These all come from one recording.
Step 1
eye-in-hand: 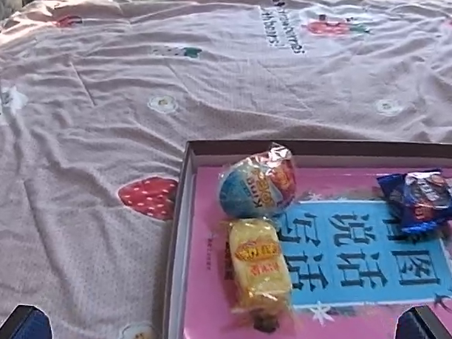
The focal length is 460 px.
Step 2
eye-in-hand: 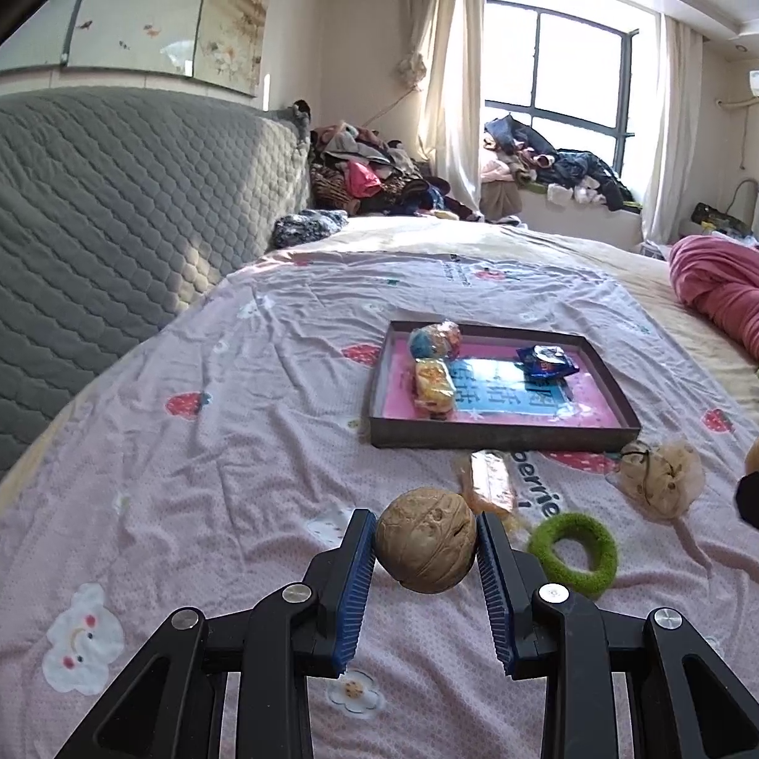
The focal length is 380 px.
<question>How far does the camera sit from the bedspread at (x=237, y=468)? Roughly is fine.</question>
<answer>33 centimetres</answer>
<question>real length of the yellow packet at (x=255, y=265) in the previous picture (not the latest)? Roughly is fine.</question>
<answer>9 centimetres</answer>
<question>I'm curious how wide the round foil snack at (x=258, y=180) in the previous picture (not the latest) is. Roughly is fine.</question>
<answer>7 centimetres</answer>
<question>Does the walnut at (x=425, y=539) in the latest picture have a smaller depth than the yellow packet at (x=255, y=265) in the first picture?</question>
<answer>yes</answer>
